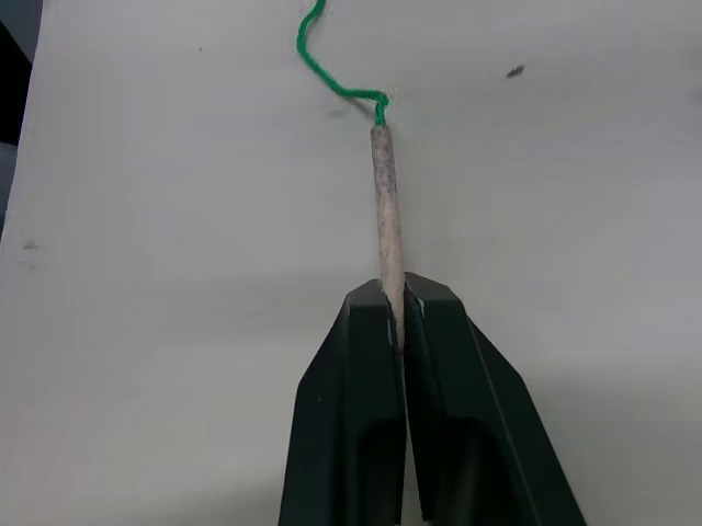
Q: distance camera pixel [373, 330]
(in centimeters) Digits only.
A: 7.0
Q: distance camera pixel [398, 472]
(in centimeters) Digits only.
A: 6.3
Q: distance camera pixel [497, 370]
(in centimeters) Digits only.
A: 6.8
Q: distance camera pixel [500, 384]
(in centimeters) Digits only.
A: 6.6
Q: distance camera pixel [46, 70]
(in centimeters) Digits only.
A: 16.0
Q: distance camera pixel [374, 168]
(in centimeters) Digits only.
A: 12.1
